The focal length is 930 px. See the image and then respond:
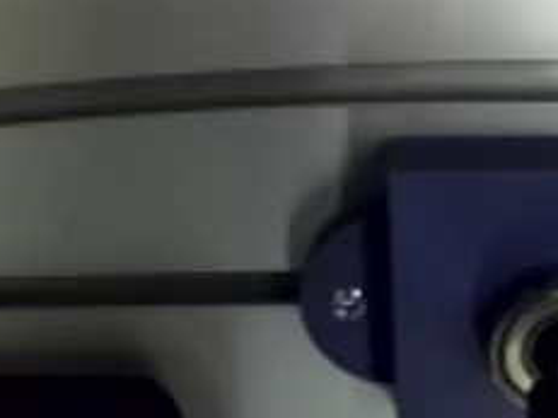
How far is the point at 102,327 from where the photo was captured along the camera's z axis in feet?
0.79

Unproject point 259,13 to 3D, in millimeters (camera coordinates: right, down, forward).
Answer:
(-5, -43, 203)

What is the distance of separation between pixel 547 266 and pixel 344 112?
5.7 centimetres

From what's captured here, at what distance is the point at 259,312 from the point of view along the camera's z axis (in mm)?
231

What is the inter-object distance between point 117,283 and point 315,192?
0.06 meters

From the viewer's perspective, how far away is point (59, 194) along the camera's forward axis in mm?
227

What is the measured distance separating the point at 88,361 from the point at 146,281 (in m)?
0.03

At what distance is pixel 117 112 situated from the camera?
21.9 centimetres

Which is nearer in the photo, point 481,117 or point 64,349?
point 481,117

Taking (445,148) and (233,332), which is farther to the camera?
(233,332)

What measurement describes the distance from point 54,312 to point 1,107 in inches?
2.18

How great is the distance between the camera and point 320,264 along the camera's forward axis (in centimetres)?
21.3

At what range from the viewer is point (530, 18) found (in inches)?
7.65

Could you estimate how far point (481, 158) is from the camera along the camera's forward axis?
0.627 feet

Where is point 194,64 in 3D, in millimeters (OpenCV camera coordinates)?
(-20, -33, 209)

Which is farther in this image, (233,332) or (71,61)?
(233,332)

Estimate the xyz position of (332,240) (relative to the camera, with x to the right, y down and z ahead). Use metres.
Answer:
(0.012, 0.007, 0.211)

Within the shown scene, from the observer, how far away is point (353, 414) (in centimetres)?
23.8

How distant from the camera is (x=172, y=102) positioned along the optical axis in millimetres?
219

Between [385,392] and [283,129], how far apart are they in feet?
0.24

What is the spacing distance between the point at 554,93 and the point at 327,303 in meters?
0.07
